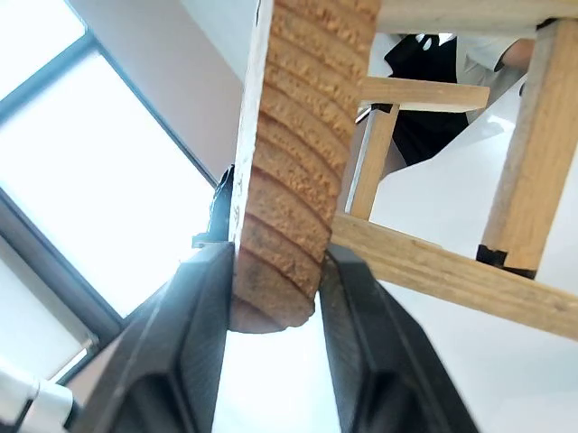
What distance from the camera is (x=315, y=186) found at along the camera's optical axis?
0.272 feet

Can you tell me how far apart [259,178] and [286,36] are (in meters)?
0.040

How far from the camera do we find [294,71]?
78mm

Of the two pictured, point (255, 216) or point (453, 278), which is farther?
point (453, 278)

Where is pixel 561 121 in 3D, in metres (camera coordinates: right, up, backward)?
(0.115, 0.046, -0.111)

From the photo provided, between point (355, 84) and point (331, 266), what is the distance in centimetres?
5.4

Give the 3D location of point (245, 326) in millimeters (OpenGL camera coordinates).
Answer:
(-12, -29, -85)

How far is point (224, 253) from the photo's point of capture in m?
0.083

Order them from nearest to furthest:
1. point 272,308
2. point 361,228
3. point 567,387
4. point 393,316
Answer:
point 393,316, point 272,308, point 361,228, point 567,387

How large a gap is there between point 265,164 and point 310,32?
0.039 metres

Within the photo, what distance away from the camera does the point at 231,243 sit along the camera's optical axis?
0.091m

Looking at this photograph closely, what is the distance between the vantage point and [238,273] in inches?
3.24

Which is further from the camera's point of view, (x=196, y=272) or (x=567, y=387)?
(x=567, y=387)

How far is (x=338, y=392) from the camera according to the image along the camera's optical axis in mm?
70

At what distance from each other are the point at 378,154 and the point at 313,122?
0.492ft

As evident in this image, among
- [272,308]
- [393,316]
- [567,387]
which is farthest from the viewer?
[567,387]

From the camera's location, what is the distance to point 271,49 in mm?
77

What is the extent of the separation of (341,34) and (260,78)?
0.026 m

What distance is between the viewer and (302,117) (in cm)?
8.2

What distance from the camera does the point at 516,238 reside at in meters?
0.118

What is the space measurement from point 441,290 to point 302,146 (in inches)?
3.46

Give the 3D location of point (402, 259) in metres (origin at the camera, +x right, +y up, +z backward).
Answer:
(0.051, -0.012, -0.116)

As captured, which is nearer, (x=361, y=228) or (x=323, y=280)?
(x=323, y=280)
